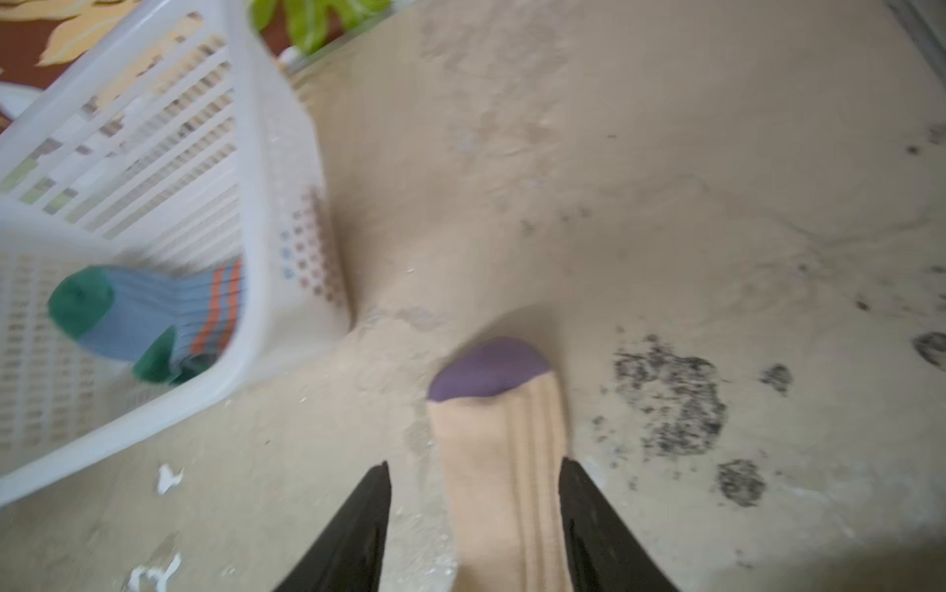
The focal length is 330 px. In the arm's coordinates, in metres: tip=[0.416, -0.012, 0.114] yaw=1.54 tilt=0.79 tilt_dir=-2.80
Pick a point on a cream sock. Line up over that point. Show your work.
Cream sock: at (504, 461)
Spot straight below the gripper: (534, 438)
Error right in the image ≈ -0.018 m
Error up in the image ≈ -0.012 m
Image right, in the arm's axes = (cos(yaw), sin(yaw)) = (cos(1.54), sin(1.54)) = (0.031, 1.000)
Image up, in the arm's axes = (-sin(yaw), cos(yaw)) = (-1.000, 0.031)
Move = error right × image right + error up × image up = -0.018 × (0.031, 1.000) + (-0.012) × (-1.000, 0.031) = (0.011, -0.018) m
Goal = tip + move = (0.416, -0.012) + (0.011, -0.018) = (0.427, -0.030) m
Distance to move = √(0.011² + (-0.018)²) = 0.021 m
Lined up already (within 0.02 m)? 0.021 ≥ 0.02, so no
